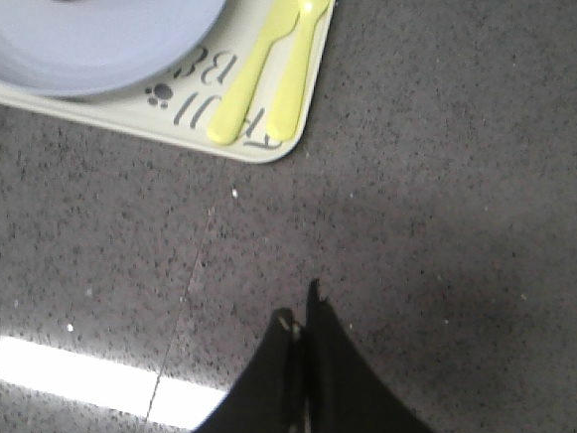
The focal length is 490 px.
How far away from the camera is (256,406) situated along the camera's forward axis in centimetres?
7.5

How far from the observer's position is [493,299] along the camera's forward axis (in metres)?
0.34

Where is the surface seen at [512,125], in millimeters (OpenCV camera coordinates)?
(167, -68, 363)

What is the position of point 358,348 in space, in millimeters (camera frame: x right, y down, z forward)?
(46, 87, 325)

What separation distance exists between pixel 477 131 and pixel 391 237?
0.10 m

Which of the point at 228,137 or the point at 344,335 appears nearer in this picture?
the point at 344,335

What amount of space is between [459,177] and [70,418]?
1.002 ft

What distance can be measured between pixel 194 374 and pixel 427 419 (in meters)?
0.15

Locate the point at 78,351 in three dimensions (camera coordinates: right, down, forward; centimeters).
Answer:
(-13.4, 8.6, 31.9)

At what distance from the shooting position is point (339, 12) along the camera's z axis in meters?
0.38

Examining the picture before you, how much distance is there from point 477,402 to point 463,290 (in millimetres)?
72

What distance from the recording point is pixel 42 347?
0.32m

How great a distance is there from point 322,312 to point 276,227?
23.0cm

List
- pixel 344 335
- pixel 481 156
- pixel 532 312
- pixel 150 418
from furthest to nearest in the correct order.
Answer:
1. pixel 481 156
2. pixel 532 312
3. pixel 150 418
4. pixel 344 335

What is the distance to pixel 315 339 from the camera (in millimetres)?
96

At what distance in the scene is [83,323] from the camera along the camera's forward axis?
32.3 cm

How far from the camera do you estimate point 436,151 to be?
0.36 meters

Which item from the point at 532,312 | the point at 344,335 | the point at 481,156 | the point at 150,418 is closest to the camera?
the point at 344,335

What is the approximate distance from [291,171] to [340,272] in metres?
0.08

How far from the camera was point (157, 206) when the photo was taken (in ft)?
1.11

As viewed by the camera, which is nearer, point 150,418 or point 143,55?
point 150,418

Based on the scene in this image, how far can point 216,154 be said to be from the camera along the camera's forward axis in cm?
34.7
